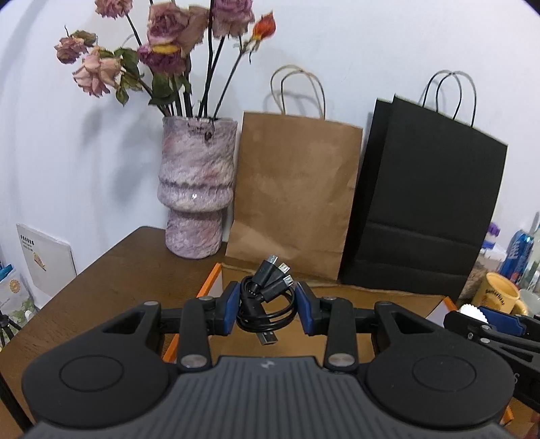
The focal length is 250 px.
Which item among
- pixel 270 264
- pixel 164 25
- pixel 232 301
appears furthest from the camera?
pixel 164 25

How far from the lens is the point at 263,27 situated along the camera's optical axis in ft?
0.631

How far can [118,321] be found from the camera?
0.246 ft

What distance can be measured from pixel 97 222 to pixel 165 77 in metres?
0.458

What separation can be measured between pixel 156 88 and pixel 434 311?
21.07 inches

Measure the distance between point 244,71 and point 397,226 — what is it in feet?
1.245

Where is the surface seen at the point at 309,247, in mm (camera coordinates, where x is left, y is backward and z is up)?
(-70, -423, -36)

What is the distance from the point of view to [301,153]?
0.392m

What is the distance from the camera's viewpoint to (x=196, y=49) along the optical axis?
1.274 ft

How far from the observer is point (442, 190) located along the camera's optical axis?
32.7 cm

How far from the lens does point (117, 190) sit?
0.528m

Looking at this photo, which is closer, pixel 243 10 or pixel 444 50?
pixel 243 10

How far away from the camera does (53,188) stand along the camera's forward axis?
555 mm

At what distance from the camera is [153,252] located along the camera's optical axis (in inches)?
16.76

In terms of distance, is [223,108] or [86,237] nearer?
[223,108]

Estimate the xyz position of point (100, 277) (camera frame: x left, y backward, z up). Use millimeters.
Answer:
(269, -330, -82)

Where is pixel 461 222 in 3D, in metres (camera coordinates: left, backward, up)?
(-0.327, -0.336, 0.005)

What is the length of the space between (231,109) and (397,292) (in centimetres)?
41.2

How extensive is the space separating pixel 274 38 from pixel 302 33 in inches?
2.08

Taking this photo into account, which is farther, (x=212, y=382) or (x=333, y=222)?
(x=333, y=222)

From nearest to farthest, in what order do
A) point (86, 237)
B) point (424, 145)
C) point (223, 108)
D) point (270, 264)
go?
point (270, 264)
point (424, 145)
point (223, 108)
point (86, 237)

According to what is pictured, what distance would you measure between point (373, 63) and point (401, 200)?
25.8cm

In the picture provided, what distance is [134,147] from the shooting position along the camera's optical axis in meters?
0.483
